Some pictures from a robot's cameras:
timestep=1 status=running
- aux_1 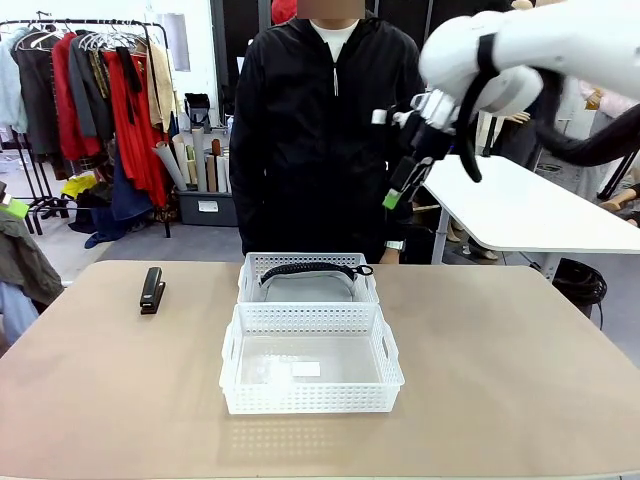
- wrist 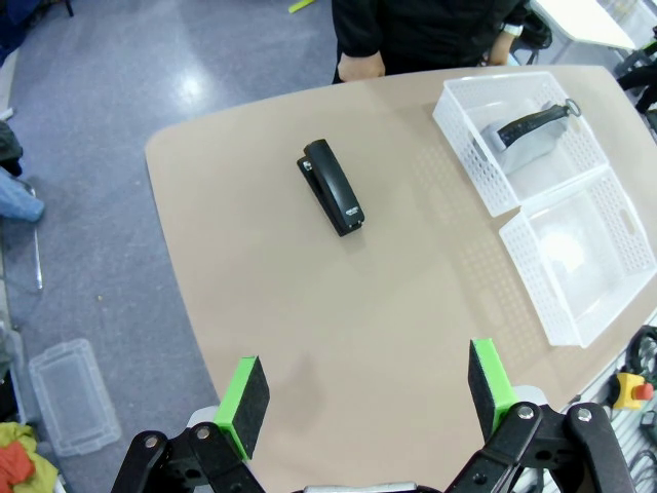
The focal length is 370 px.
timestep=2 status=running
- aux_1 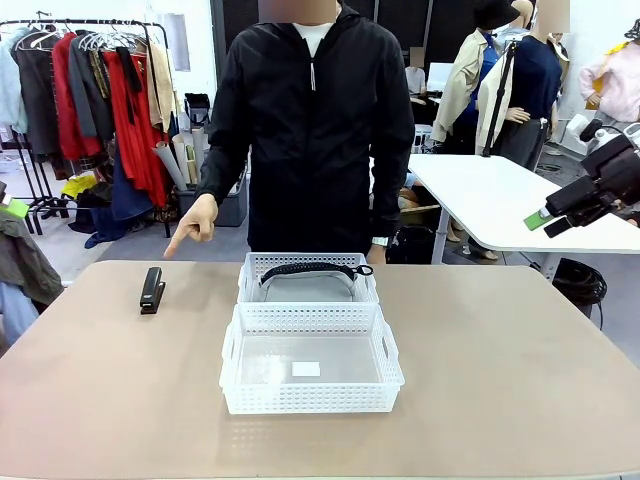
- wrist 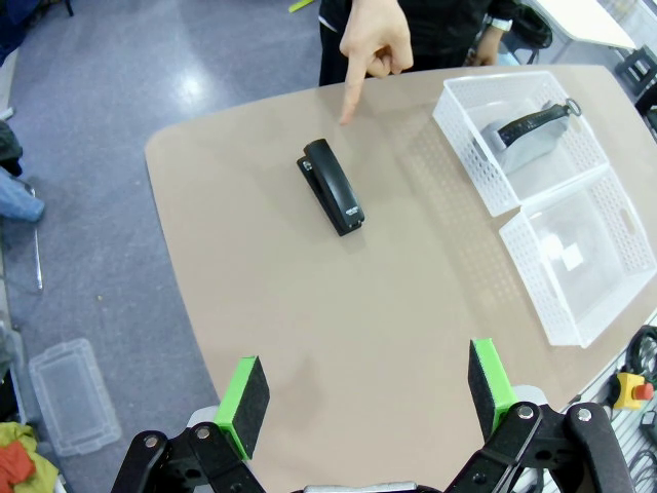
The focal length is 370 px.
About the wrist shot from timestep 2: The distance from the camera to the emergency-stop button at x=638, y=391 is five hundred fifty-four millimetres.
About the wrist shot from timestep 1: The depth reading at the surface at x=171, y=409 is one thousand one hundred sixty-two millimetres.
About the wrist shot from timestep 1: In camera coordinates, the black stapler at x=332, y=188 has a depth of four hundred thirty-five millimetres.
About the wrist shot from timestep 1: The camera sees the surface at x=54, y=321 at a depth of one thousand one hundred fifty-nine millimetres.
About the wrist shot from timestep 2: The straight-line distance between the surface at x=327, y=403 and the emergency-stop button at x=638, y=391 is six hundred eighty-five millimetres.
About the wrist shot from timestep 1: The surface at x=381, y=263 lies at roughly four hundred sixty-nine millimetres from the camera.
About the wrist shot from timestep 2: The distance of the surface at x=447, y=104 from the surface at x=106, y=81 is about one thousand seven hundred seventy-six millimetres.
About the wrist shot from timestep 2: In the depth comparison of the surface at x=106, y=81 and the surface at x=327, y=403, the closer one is the surface at x=327, y=403.
